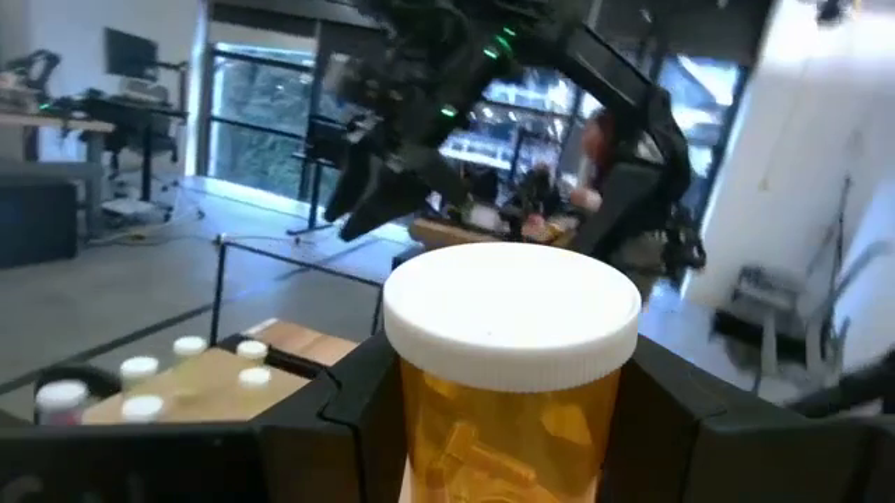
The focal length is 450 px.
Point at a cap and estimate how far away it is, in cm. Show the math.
Position in the image: (511, 313)
Edges: (385, 317), (636, 317)
Size in the image = 636 - 385 = 251 px
True size ~ 4.1 cm
Depth = focal length * true size / size in the image = 450 * 4.1 / 251 = 7.4 cm
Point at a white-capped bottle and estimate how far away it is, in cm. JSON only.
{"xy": [60, 400], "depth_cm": 32.2}
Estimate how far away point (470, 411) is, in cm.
7.1
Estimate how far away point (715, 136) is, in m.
3.860
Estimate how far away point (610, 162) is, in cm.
52.3
